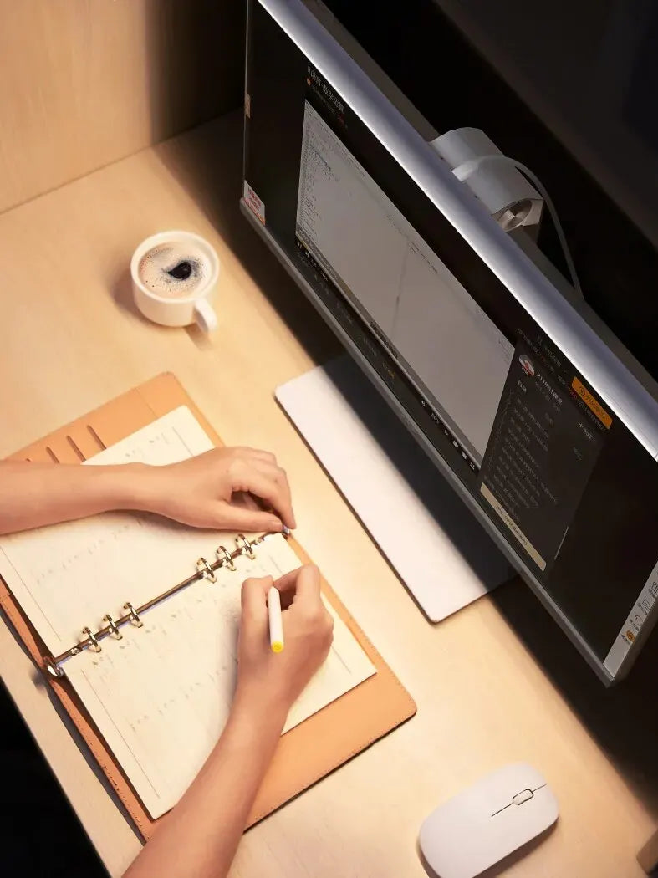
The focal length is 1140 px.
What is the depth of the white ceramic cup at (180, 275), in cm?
116.5
